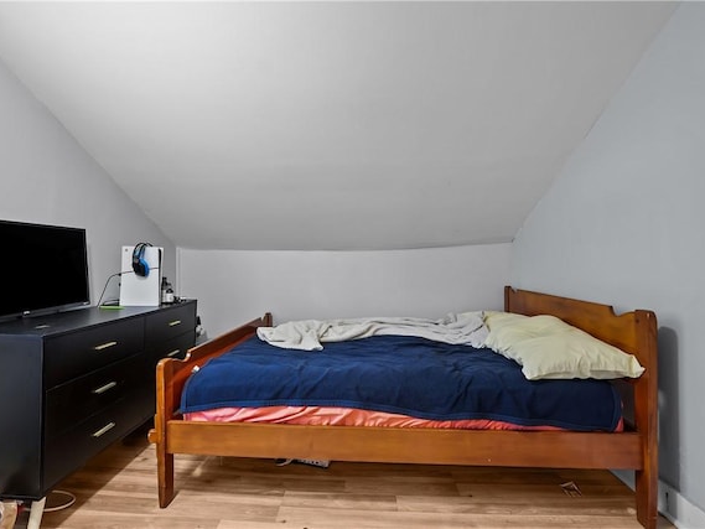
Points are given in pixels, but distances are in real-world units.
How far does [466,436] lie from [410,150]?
1.61 m

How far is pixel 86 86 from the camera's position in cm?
217

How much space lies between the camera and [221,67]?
2.07 metres

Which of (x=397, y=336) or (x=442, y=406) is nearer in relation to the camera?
(x=442, y=406)

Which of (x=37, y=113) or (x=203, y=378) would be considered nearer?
(x=203, y=378)

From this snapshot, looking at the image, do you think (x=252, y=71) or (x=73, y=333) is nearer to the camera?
(x=73, y=333)

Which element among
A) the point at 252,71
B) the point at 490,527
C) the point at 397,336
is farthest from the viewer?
the point at 397,336

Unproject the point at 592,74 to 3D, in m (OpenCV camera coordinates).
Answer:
(1.19, -0.94, 2.10)

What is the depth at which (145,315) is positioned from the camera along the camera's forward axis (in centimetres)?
224

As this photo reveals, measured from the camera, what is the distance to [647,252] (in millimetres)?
1874

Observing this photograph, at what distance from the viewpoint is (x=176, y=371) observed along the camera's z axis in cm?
182

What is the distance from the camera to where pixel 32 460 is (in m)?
1.53

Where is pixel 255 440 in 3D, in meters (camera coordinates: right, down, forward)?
(-0.40, 0.73, 1.73)

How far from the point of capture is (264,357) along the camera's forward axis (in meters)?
2.02

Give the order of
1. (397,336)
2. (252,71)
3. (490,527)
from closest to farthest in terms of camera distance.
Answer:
(490,527) → (252,71) → (397,336)

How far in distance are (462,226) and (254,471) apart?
217 cm

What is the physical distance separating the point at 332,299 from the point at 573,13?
7.95ft

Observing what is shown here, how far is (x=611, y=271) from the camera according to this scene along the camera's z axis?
2118 mm

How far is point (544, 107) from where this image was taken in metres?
2.26

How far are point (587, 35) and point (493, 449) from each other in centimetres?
188

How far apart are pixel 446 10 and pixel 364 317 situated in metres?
2.18

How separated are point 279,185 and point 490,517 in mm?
2183

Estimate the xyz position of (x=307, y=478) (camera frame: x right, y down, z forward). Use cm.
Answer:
(-22, 104, 201)
